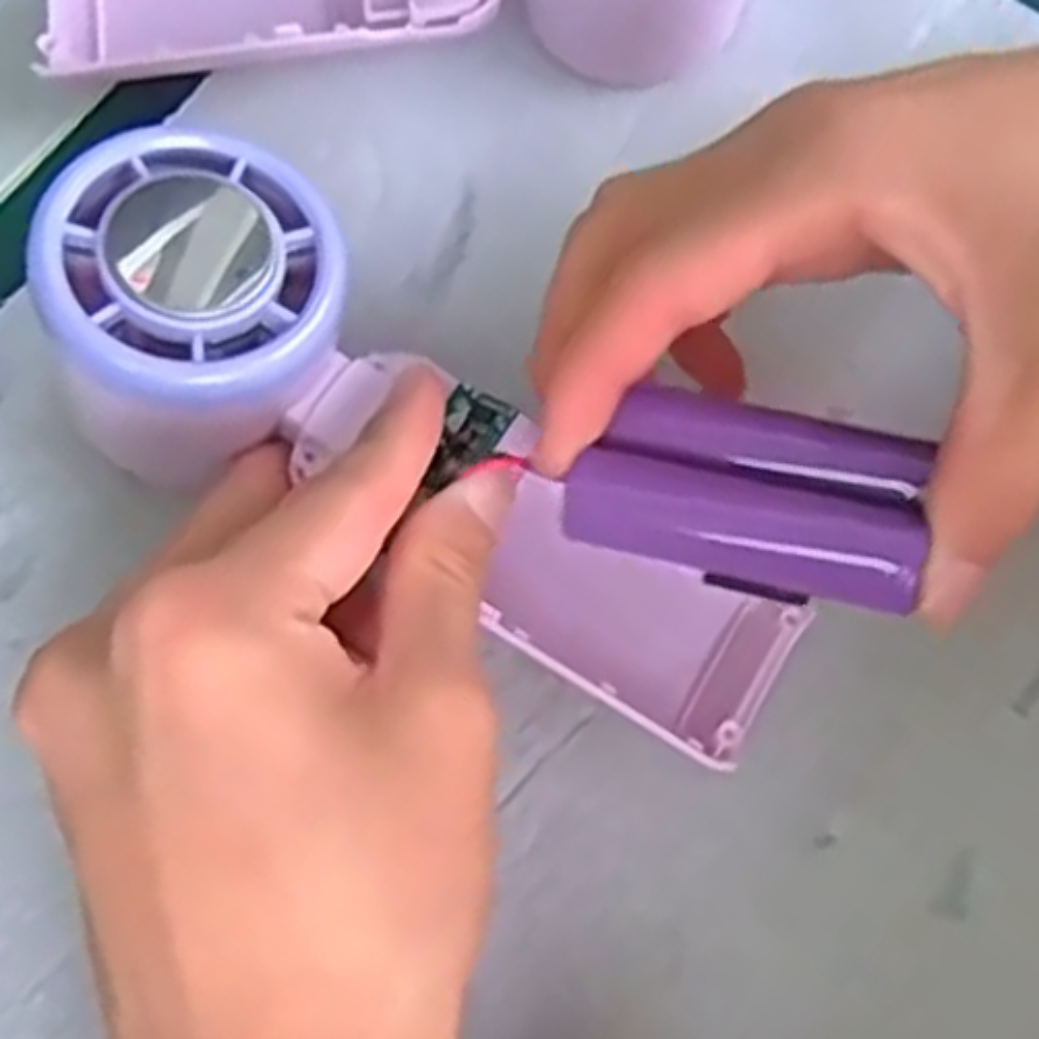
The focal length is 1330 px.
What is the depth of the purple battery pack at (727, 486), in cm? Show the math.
Edges: (572, 465), (928, 542)
Physical size ≈ 6.7 cm
Apparent size = √((928 - 572)² + (542 - 465)²) = 364 px
Distance from the camera = focal length · physical size / apparent size = 1330 · 6.7 / 364 = 24.5 cm
